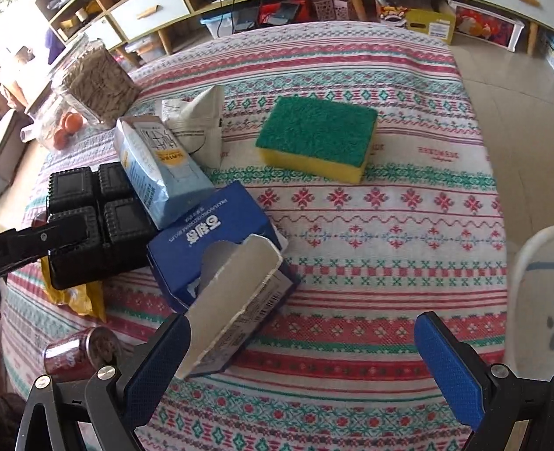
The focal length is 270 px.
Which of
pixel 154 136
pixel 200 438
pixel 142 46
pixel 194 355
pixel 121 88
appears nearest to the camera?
pixel 194 355

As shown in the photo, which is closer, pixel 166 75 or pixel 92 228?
pixel 92 228

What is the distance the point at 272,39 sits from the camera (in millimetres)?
314

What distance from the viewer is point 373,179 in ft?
0.660

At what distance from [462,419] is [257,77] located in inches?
13.37

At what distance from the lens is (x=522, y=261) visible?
15.4cm

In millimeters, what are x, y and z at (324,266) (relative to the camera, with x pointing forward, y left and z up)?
(187, -33, -29)

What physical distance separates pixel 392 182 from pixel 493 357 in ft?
0.521

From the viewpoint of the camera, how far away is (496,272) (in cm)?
15.3

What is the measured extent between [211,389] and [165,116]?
247mm

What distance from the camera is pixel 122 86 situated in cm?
31.9

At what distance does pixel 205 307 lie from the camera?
13.7 centimetres

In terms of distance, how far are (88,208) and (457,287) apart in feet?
0.969

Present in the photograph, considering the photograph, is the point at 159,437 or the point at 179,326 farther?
the point at 159,437

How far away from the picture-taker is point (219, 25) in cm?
87.1

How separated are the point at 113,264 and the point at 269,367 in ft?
0.479

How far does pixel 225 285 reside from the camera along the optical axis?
0.454ft

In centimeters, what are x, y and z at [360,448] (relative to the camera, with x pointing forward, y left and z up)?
(12.9, -5.2, -14.9)

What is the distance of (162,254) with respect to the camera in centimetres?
19.0

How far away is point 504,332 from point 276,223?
201mm

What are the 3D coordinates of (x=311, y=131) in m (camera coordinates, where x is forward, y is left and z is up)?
(0.197, -0.026, 0.072)

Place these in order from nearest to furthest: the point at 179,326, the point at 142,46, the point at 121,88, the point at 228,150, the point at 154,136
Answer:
the point at 179,326
the point at 154,136
the point at 228,150
the point at 121,88
the point at 142,46

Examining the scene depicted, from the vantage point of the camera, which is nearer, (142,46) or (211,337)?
(211,337)
